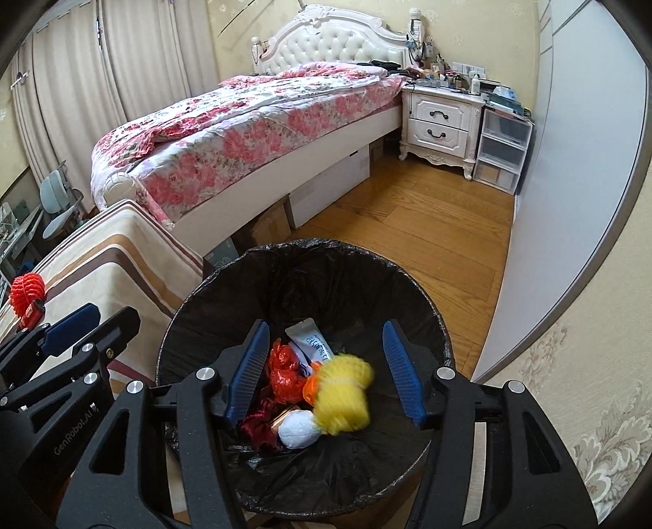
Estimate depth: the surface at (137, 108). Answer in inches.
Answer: 67
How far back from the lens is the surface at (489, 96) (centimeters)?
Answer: 98
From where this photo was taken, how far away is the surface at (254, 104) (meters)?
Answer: 0.71
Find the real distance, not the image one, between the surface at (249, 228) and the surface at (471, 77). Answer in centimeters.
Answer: 175
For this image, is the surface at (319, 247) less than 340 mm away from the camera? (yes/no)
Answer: Yes.
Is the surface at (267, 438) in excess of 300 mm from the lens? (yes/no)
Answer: No.
